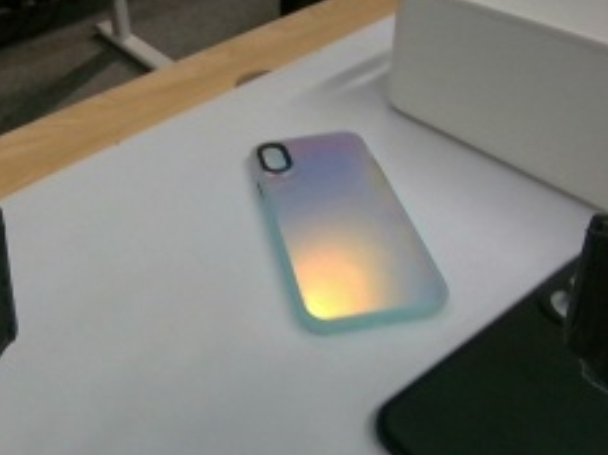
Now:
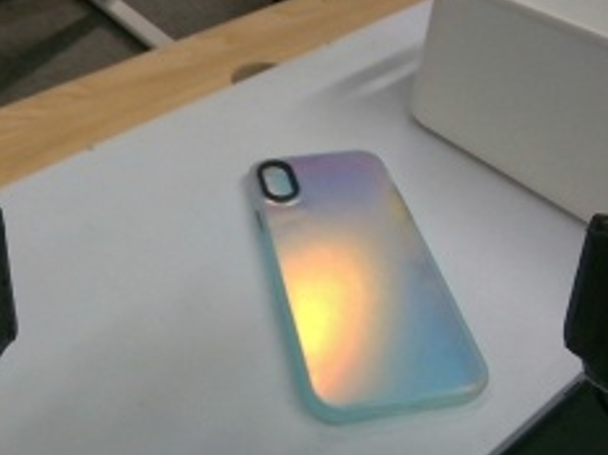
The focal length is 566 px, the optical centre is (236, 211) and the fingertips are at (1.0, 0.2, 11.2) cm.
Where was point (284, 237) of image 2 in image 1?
[281, 199]
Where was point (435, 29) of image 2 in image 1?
[401, 29]
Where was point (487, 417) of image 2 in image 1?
[448, 326]
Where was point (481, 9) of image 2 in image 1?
[439, 9]
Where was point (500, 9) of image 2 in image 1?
[456, 8]
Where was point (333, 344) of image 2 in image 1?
[322, 275]
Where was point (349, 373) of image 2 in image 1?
[335, 294]
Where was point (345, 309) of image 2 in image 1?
[332, 250]
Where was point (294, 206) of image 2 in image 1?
[289, 176]
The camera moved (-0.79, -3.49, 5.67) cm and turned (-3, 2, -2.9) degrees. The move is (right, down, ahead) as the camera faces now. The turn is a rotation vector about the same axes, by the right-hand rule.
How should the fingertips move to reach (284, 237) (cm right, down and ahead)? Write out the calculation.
Same point in image 1: (281, 199)
Lens distortion: small
Corrected for the turn = (281, 199) rotated by (3, -2, 2.9) degrees = (263, 171)
Disparity in y = 171 - 237 = -66 px
Pixels from centre = 171 - 211 = -40 px
Depth = (focal length · move down - pixels from centre · move ahead) / disparity = (566 · (-3.49) - (-40) · 5.67) / (-66) = (-1975.34 - (-226.8)) / (-66) = -1748.54 / (-66) = 26.5 cm
Right of the camera = (x - centre x) · depth / focal length = (284 - 236) · 26.5 / 566 = 2.2 cm
Down from the camera = (y - centre y) · depth / focal length = (237 - 211) · 26.5 / 566 = 1.2 cm
Offset = (right, down, depth) - fingertips = (2.2, 1.2, 26.5) - (1.0, 0.2, 11.2) = (1.2, 1.0, 15.3) cm
Between the fingers? no
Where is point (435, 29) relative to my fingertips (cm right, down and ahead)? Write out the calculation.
Same point in image 1: (401, 29)
Lens distortion: small
Corrected for the turn = (401, 29) rotated by (3, -2, 2.9) degrees = (392, 6)
Disparity in x = 392 - 435 = -43 px
Pixels from centre = 392 - 236 = 156 px
Depth = (focal length · move right - pixels from centre · move ahead) / disparity = (566 · (-0.79) - 156 · 5.67) / (-43) = (-447.14 - 884.52) / (-43) = -1331.66 / (-43) = 31.0 cm
Right of the camera = (x - centre x) · depth / focal length = (435 - 236) · 31.0 / 566 = 10.9 cm
Down from the camera = (y - centre y) · depth / focal length = (29 - 211) · 31.0 / 566 = -10.0 cm
Offset = (right, down, depth) - fingertips = (10.9, -10.0, 31.0) - (1.0, 0.2, 11.2) = (9.9, -10.2, 19.8) cm
Between the fingers? no
